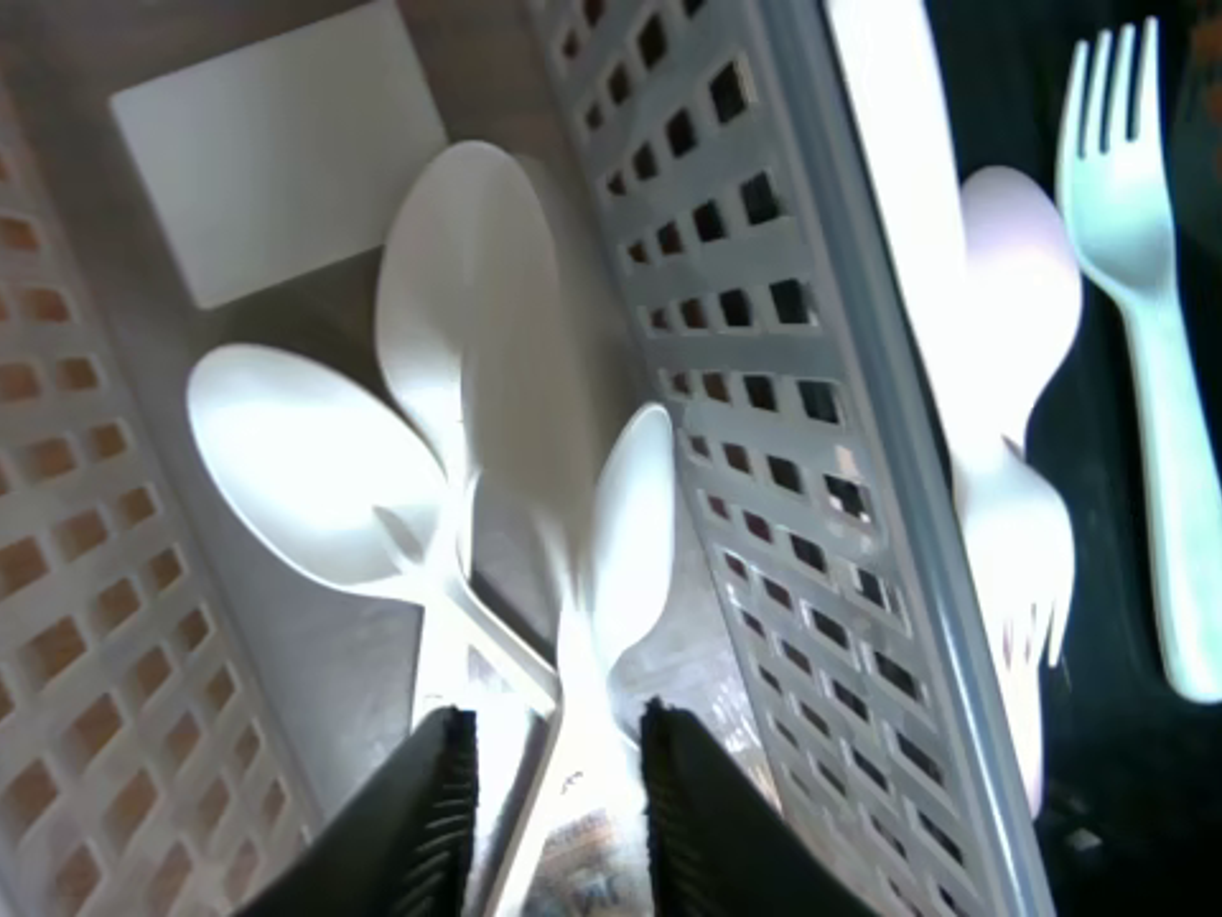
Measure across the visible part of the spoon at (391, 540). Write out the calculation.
Actual span ≈ 10.6 cm
Endpoints: (206, 355), (554, 703)
Span in the image = √((554 - 206)² + (703 - 355)²) = 492 px
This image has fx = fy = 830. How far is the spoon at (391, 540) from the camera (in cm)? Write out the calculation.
Distance from the camera = focal length × actual span / span in the image = 830 × 10.6 / 492 = 17.9 cm
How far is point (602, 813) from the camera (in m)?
0.197
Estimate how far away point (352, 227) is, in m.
0.171
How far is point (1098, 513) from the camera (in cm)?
19.6
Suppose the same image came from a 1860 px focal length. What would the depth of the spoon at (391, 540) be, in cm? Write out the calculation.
Distance from the camera = focal length × actual span / span in the image = 1860 × 10.6 / 492 = 40.1 cm
